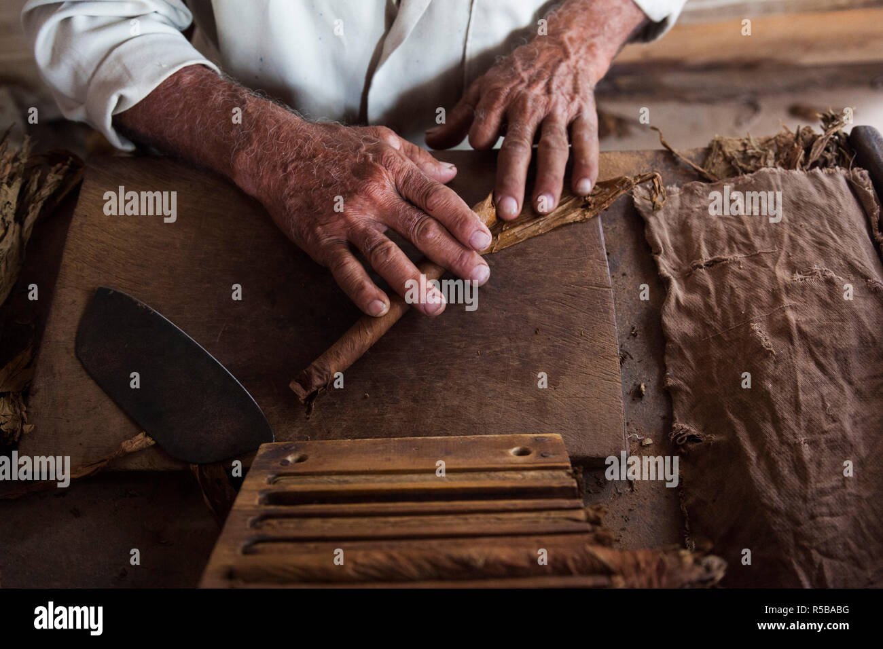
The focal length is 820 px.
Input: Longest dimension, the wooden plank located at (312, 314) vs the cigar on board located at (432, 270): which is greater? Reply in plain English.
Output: I think the wooden plank.
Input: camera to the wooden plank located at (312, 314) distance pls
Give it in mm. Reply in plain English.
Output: 593 millimeters or so.
